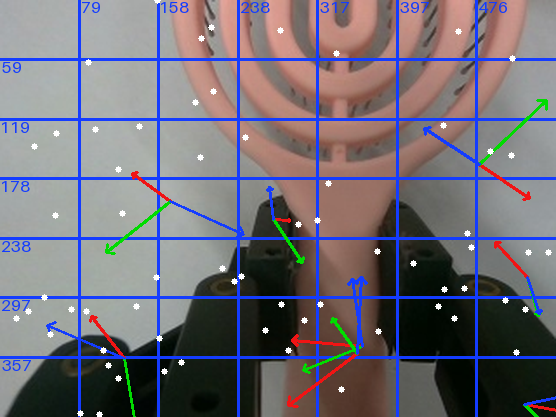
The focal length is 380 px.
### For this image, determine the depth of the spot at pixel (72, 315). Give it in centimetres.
roughly 12.1 cm

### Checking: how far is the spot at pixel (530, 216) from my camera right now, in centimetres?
roughly 12.3 cm

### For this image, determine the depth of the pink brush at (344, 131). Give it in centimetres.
roughly 6.9 cm

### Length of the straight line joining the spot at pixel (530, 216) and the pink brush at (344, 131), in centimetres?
roughly 9.3 cm

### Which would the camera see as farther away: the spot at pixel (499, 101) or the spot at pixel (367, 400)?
the spot at pixel (499, 101)

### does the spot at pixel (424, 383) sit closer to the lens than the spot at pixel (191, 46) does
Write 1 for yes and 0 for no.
0

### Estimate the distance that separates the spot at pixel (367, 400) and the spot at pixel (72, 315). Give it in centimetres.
roughly 9.5 cm

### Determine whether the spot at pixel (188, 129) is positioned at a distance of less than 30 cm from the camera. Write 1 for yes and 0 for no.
1

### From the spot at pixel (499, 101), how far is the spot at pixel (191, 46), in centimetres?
roughly 11.3 cm

